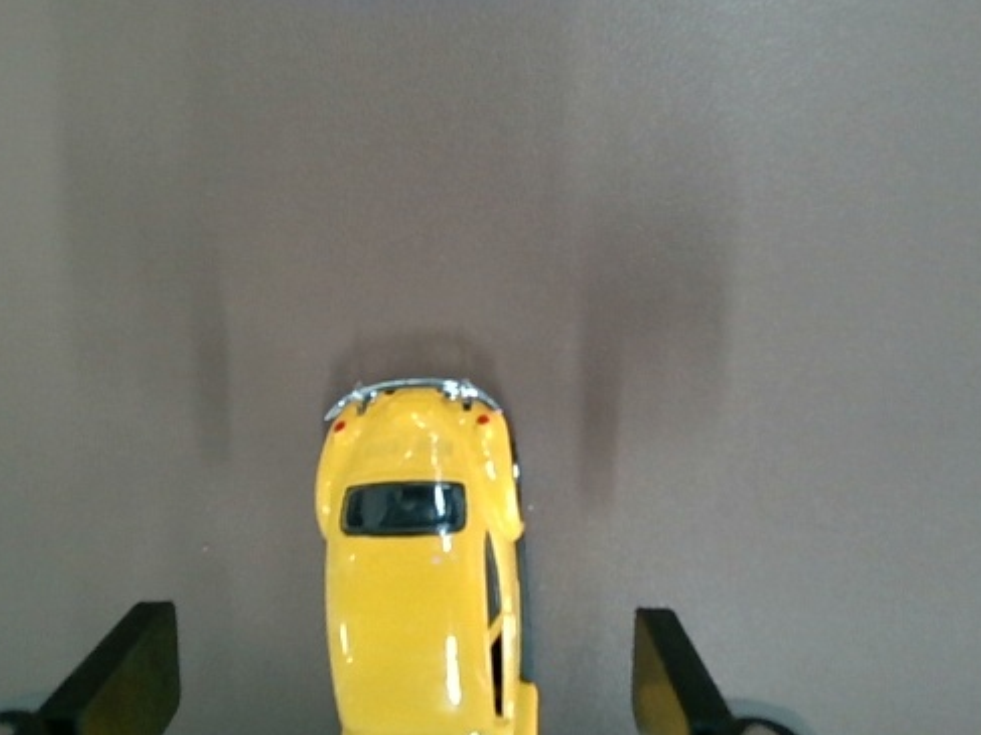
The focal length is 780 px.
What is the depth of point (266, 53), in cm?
17.8
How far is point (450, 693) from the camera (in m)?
0.165
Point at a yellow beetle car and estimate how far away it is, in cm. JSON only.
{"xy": [415, 478], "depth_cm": 16.4}
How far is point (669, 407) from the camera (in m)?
0.179
